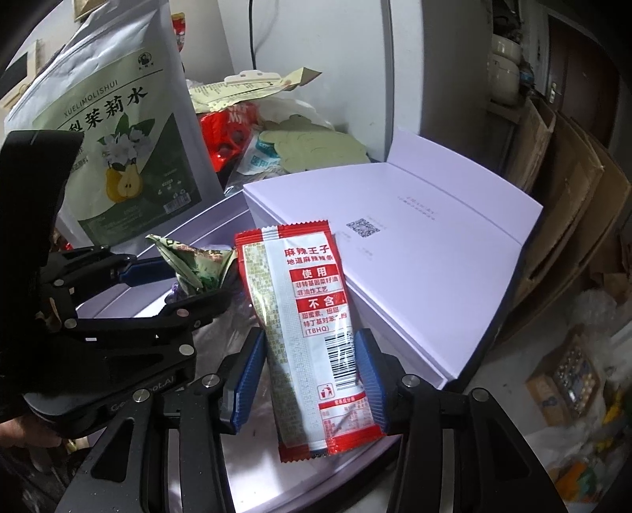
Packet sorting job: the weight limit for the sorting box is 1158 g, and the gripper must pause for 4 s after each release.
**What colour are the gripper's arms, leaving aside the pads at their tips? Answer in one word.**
Black

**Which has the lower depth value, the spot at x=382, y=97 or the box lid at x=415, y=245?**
box lid at x=415, y=245

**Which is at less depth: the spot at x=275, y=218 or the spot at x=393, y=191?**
spot at x=275, y=218

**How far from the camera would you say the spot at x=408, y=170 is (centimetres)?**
29.7

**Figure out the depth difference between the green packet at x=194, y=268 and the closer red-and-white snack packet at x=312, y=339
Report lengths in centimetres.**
3.6

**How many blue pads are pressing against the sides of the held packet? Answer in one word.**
Two

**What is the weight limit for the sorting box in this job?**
1158 g

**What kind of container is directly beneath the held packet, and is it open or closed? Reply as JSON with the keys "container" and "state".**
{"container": "box", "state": "open"}

